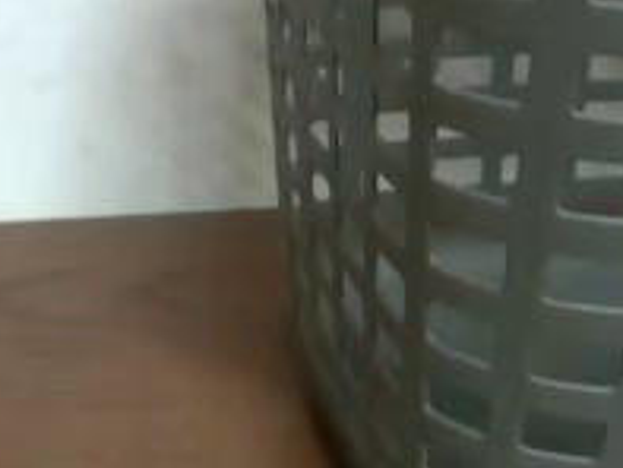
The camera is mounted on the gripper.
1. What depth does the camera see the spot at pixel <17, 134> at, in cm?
59 cm
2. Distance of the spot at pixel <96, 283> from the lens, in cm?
54 cm
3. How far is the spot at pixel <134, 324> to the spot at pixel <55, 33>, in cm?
18 cm
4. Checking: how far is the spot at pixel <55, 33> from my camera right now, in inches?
23 in
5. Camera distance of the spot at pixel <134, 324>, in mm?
505 mm
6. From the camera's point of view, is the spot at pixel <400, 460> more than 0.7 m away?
no
